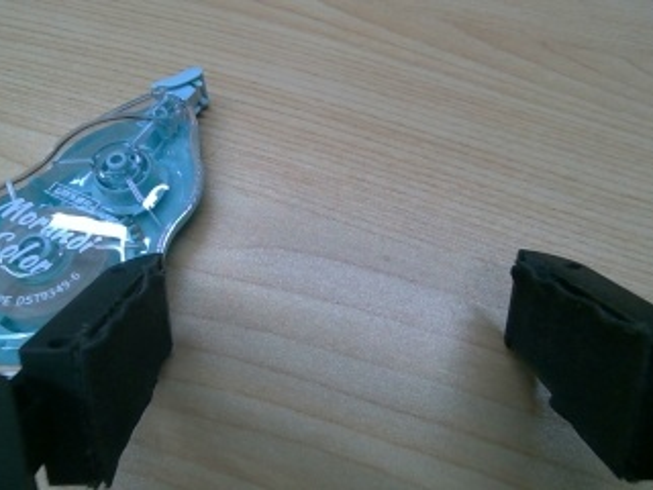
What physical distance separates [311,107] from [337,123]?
0.42 inches

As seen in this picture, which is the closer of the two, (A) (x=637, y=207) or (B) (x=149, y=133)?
(B) (x=149, y=133)

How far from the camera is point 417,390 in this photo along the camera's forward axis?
0.328 ft

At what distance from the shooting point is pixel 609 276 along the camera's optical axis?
0.382 feet

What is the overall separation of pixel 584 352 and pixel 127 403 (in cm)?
7.3

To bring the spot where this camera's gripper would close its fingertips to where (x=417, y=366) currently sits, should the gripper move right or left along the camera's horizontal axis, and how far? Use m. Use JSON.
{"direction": "right", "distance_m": 0.019}

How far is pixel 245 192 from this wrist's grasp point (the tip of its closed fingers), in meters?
0.035

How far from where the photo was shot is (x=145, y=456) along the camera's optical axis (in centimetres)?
9.0

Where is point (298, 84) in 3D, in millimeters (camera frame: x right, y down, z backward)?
(-9, -52, -143)

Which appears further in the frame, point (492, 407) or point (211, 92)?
point (211, 92)

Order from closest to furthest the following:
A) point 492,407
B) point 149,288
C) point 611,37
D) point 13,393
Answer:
point 13,393
point 149,288
point 492,407
point 611,37

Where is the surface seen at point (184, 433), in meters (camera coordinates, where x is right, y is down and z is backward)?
(-0.030, 0.040, -0.093)

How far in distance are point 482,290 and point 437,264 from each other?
0.041ft

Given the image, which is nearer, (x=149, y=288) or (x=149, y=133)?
(x=149, y=288)

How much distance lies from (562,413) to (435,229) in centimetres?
5.4

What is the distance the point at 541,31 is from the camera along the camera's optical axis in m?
0.162

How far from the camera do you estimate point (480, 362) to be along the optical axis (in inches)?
4.09

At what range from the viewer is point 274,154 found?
0.130m

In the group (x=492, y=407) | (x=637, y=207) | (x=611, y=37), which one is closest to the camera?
(x=492, y=407)

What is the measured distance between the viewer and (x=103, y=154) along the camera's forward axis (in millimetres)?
102

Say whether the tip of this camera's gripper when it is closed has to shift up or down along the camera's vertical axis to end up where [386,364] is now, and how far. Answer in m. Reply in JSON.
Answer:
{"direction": "down", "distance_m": 0.019}

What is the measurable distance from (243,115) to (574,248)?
0.101 metres

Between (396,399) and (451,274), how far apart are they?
0.113 feet

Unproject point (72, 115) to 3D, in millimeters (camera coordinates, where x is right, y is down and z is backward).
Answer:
(-80, -41, -133)

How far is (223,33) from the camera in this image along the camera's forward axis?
154 millimetres

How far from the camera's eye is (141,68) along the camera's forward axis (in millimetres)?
144

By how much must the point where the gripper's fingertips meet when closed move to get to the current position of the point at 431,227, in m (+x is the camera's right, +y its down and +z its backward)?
(0.026, -0.013, -0.008)
